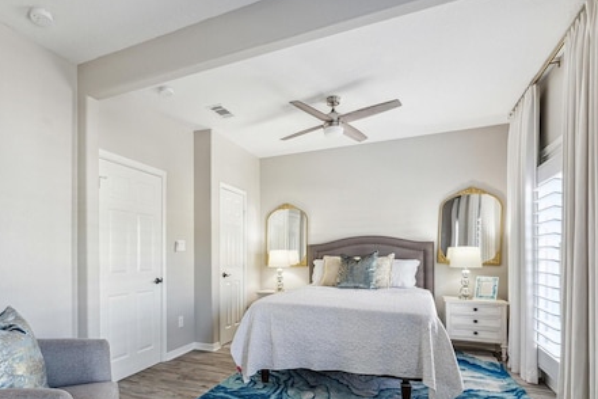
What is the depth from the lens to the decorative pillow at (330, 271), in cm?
466.0
